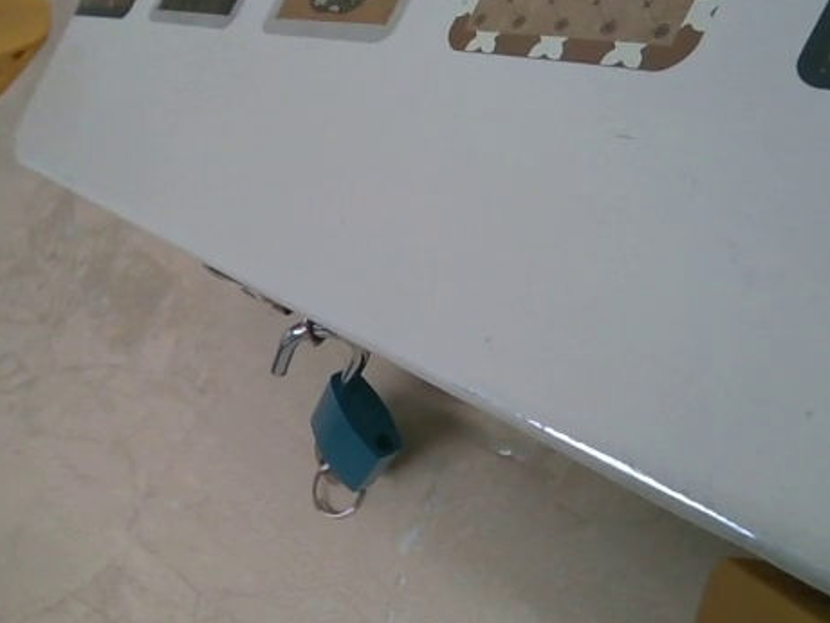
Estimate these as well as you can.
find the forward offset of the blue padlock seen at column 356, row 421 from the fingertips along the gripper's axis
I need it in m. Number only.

0.076

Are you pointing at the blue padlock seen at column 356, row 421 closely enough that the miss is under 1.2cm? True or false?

False

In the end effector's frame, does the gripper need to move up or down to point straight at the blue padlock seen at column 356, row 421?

down

